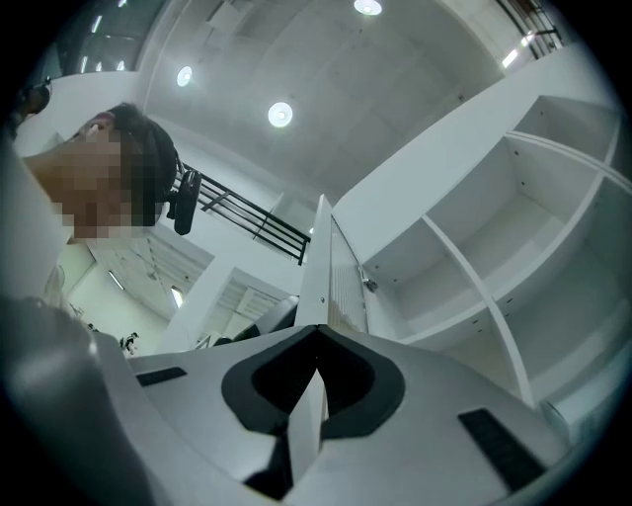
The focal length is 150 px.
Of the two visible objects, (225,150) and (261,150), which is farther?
(261,150)

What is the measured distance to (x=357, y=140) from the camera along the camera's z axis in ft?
11.586

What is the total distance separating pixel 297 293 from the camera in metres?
1.582

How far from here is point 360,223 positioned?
1.286 metres

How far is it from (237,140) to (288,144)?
157.0 cm

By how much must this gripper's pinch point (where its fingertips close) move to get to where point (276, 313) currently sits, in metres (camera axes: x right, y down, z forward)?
(-0.039, 0.017, 0.055)

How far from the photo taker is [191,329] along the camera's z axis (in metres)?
0.817

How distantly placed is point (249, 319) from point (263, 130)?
472.6 cm

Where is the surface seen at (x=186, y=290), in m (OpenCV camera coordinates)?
(-2.246, 0.640, 2.060)

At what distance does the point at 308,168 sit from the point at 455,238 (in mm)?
4500

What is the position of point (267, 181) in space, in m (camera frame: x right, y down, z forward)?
(-1.156, -1.676, 3.215)

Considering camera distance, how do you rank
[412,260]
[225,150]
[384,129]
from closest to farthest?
1. [412,260]
2. [225,150]
3. [384,129]

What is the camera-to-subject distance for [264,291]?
1.525 metres

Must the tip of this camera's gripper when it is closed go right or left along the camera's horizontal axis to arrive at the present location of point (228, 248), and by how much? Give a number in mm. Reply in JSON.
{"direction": "left", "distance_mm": 897}

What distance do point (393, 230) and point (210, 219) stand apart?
1.794m

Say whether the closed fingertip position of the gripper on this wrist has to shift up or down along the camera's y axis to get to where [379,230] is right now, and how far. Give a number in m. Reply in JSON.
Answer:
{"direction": "up", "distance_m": 0.208}

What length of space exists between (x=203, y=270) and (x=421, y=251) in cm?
243.1

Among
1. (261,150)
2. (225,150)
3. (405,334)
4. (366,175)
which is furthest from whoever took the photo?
(366,175)

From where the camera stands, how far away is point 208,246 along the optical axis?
1.286 m

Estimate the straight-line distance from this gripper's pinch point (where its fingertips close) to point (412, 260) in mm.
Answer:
550

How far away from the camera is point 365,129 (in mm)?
3302

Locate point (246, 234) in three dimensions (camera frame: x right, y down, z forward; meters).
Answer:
(-0.943, -0.245, 1.896)

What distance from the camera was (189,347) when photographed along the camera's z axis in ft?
2.410

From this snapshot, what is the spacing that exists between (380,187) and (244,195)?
2.547 meters

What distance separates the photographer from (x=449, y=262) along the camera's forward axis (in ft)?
1.494

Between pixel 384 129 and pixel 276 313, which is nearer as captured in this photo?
pixel 276 313

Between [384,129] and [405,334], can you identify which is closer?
[405,334]
